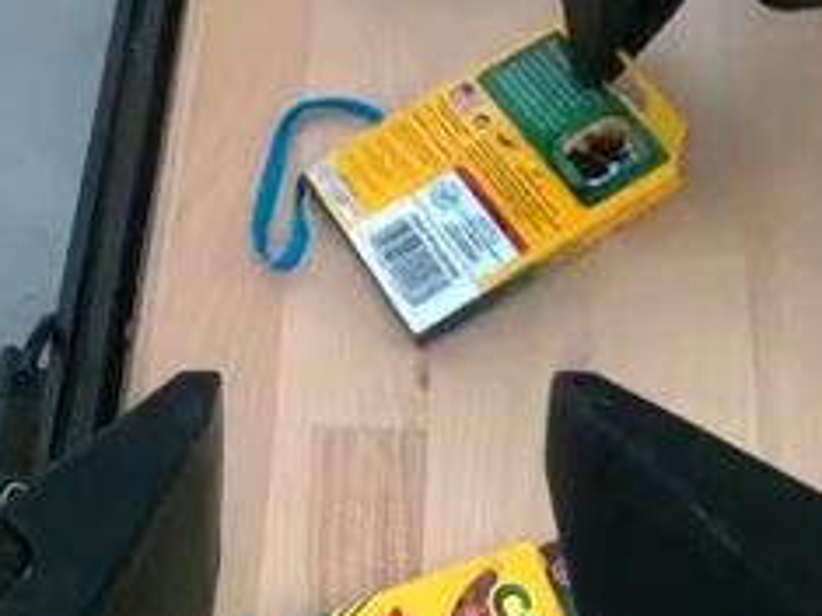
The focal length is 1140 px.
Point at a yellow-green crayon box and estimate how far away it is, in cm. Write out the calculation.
Location: (519, 162)
Edge pixels: (357, 255), (652, 86)
Span in pixels = sqrt((652 - 357)^2 + (255 - 86)^2) = 340 px
True span: about 10.8 cm
Distance from the camera = focal length * true span / span in pixels = 1140 * 10.8 / 340 = 36.2 cm
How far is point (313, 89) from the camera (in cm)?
40.3
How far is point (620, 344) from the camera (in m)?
0.338
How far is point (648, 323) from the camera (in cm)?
34.0
